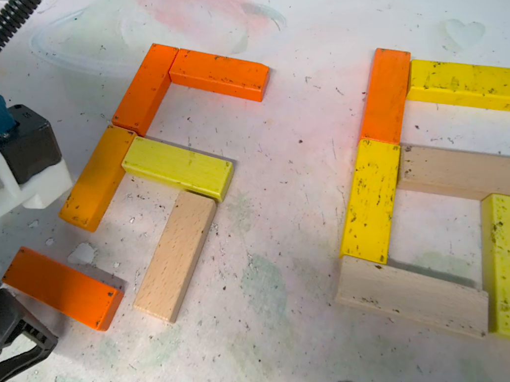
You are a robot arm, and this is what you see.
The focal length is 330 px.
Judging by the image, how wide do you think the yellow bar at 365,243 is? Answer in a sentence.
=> To grasp the yellow bar at 365,243, the gripper must open about 3.0 cm.
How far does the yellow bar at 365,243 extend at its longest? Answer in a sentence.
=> Physically, the yellow bar at 365,243 is about 8.8 cm in length.
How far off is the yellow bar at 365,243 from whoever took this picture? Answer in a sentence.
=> Looking through the camera, the yellow bar at 365,243 is about 23.2 cm away.
